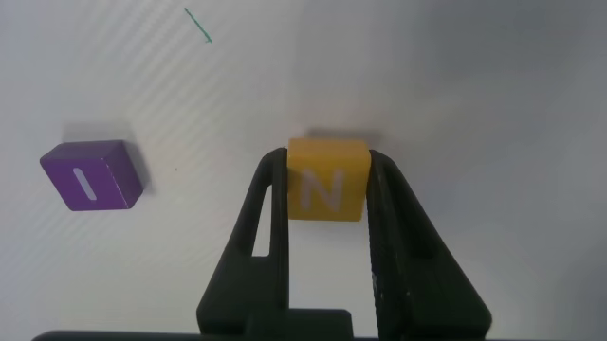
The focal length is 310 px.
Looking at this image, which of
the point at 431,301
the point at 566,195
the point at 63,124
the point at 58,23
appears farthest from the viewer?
the point at 566,195

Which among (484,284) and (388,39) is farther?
(484,284)

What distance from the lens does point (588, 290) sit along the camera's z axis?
19.8 cm

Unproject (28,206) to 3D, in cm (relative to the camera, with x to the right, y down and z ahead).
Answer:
(-14.4, 1.7, 16.1)

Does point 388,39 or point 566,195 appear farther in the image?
point 566,195

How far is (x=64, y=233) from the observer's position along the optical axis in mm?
172

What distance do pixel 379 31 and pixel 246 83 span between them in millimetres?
55

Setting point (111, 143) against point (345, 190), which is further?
point (111, 143)

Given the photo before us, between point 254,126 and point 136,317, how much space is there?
178 mm

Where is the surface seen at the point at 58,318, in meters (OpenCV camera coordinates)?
(-0.175, 0.104, 0.219)

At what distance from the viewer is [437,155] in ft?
0.47

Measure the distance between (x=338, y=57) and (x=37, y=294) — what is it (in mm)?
243

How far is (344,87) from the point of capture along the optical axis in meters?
0.12

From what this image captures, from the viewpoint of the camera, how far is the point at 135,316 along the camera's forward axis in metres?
0.22

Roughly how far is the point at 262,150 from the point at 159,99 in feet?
0.16

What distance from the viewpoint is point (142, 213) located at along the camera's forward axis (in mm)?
164

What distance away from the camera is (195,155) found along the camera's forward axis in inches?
5.65

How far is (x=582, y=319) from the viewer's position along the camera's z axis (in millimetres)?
217

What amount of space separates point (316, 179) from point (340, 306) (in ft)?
0.43

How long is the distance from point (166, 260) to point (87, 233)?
1.77 inches

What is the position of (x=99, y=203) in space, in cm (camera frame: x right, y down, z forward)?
(-9.3, 1.4, 14.1)

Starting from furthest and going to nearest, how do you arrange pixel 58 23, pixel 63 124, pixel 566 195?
pixel 566 195 > pixel 63 124 > pixel 58 23

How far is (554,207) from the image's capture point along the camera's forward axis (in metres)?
0.16
